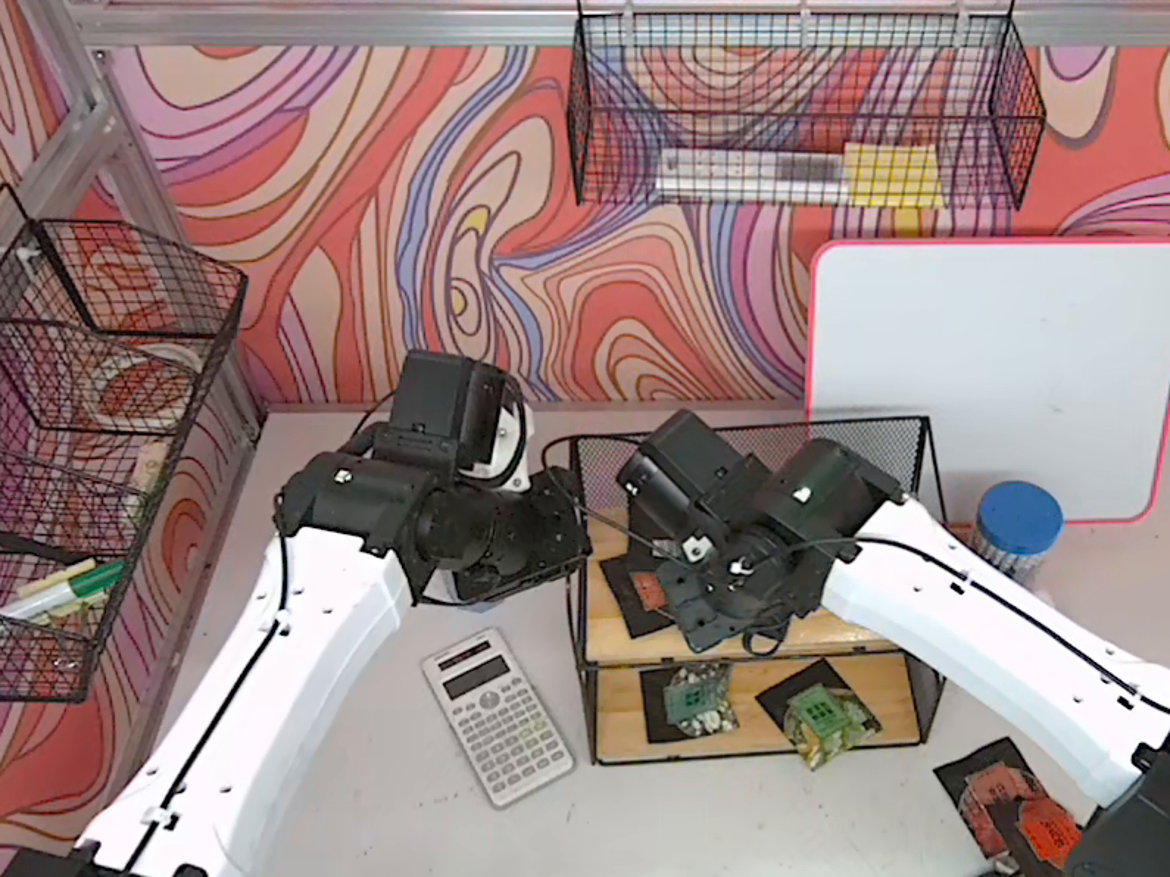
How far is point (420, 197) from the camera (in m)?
1.065
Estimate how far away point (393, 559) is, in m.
0.535
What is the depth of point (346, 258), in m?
1.112
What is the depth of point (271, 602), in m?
0.506
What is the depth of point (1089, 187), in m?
1.051
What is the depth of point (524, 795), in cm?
92.7
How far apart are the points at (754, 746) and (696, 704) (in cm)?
6.4
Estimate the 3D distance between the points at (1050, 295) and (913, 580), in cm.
51.2
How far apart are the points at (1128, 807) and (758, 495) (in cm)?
23.6
